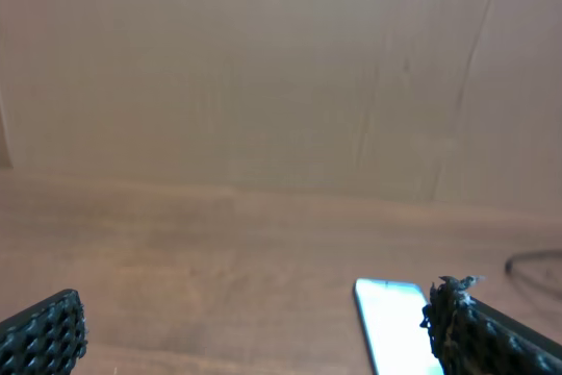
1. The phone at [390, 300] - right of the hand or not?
Yes.
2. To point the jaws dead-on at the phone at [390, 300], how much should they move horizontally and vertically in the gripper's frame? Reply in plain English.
Aligning the claw with the phone at [390, 300] in the gripper's own frame takes 16 centimeters to the right and 20 centimeters down.
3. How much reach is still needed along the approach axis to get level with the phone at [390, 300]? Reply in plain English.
The gripper's remaining advance to be level with the phone at [390, 300] is 21 centimeters.
